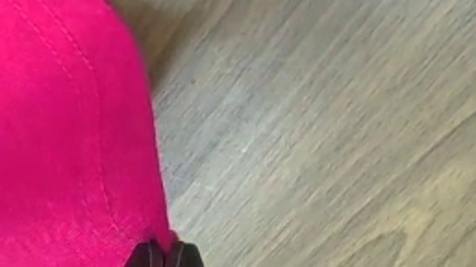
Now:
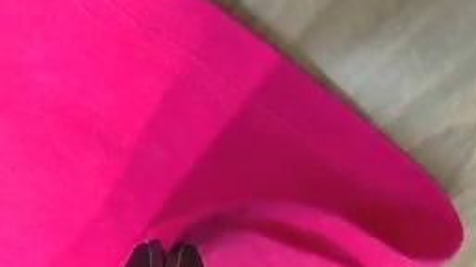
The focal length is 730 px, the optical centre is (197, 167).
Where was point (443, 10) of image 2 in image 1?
[369, 149]
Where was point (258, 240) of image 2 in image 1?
out of view
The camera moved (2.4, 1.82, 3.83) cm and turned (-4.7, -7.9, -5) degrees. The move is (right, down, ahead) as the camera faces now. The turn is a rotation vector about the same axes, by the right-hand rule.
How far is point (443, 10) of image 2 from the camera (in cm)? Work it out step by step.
Same point in image 1: (369, 149)
Lens distortion: small
Without the rotation = (369, 149) rotated by (4.7, 7.9, 5) degrees = (484, 107)
Shift in y = 107 - 10 = 97 px
Pixels from centre = 107 - 167 = -60 px
Depth = (focal length * move down - pixels from centre * move ahead) / shift = (730 * 1.82 - (-60) * 3.83) / 97 = (1328.6 - (-229.8)) / 97 = 1558.4 / 97 = 16.1 cm
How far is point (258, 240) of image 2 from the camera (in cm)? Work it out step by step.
Same point in image 1: out of view, so can't triangulate
Depth ≈ 19.1 cm
